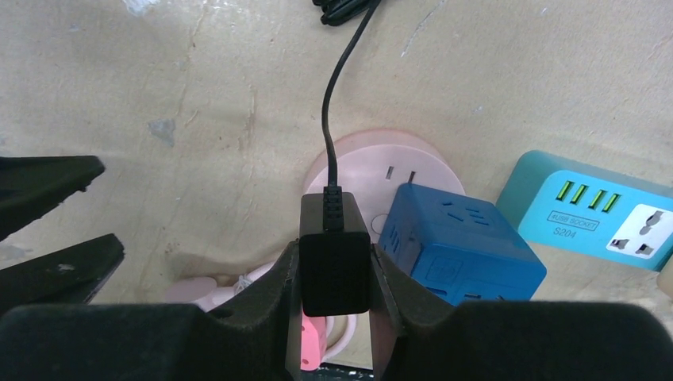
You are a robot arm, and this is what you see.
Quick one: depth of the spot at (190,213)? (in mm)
233
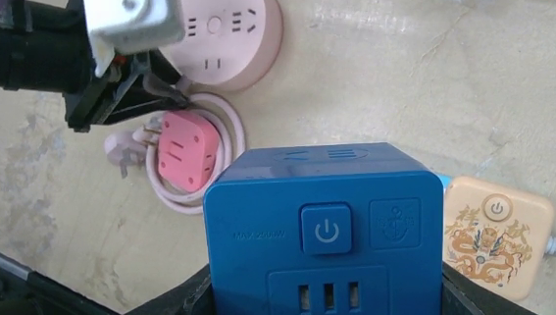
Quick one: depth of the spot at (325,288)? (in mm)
105
